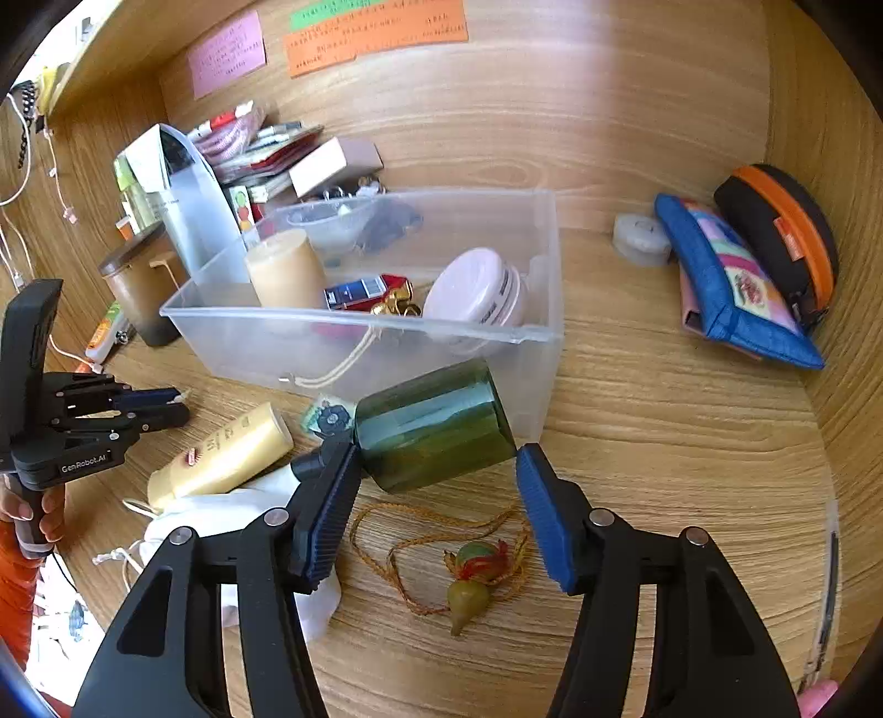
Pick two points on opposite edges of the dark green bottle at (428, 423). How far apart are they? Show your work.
Real size ≈ 3.9 cm
Endpoints: (414, 378), (447, 479)
Apparent size = √((447 - 414)² + (479 - 378)²) = 106 px
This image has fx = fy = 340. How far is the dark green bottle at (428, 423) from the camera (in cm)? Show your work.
Distance from the camera = focal length · real size / apparent size = 340 · 3.9 / 106 = 12.5 cm
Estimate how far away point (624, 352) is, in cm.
20.5
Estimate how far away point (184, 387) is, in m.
0.233
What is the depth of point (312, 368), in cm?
18.0
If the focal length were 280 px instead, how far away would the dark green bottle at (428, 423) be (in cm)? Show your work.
Distance from the camera = focal length · real size / apparent size = 280 · 3.9 / 106 = 10.3 cm
